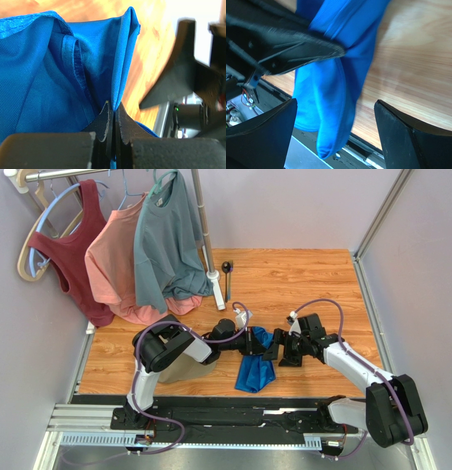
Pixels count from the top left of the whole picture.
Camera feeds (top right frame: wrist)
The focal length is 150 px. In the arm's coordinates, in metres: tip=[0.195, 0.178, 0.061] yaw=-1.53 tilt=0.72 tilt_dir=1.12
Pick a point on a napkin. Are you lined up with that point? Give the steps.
Napkin: pixel (335, 95)
Spot straight below the gripper: (346, 92)
Error right in the picture ≈ -0.010 m
Error up in the picture ≈ -0.006 m
Picture right, in the arm's axes = (cos(yaw), sin(yaw)) = (cos(-1.53), sin(-1.53)) = (0.041, -0.999)
Picture up, in the arm's axes = (-sin(yaw), cos(yaw)) = (0.999, 0.041)
Move = error right × picture right + error up × picture up = -0.010 × (0.041, -0.999) + (-0.006) × (0.999, 0.041) = (-0.006, 0.010) m
Target = tip + move = (0.195, 0.178) + (-0.006, 0.010) = (0.189, 0.188) m
Length of the move = √((-0.006)² + 0.010²) = 0.012 m
Lined up (within 0.02 m)? 0.012 < 0.02, so yes
